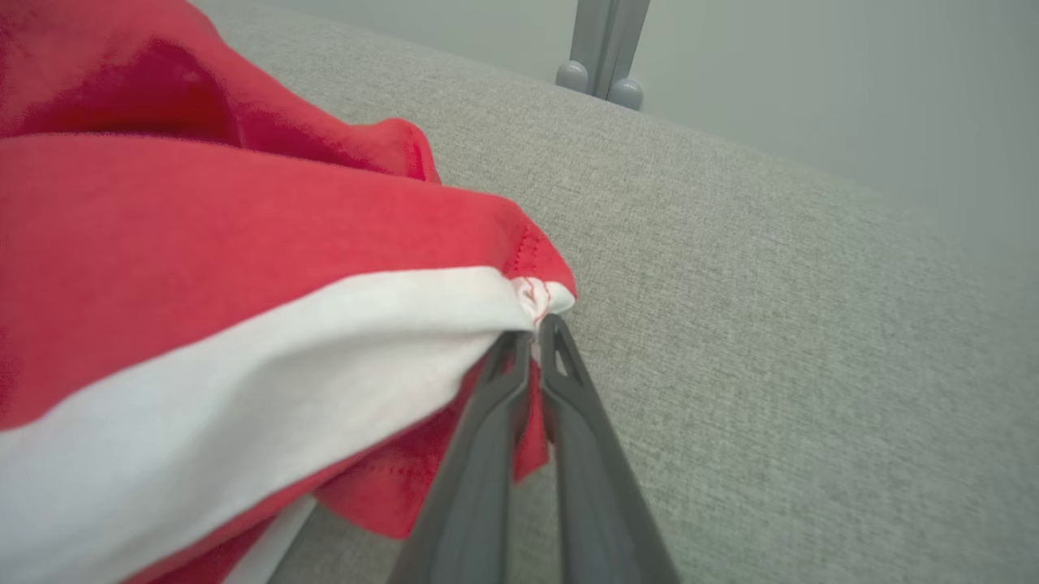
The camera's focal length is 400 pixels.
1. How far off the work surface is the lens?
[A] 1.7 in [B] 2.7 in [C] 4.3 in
C
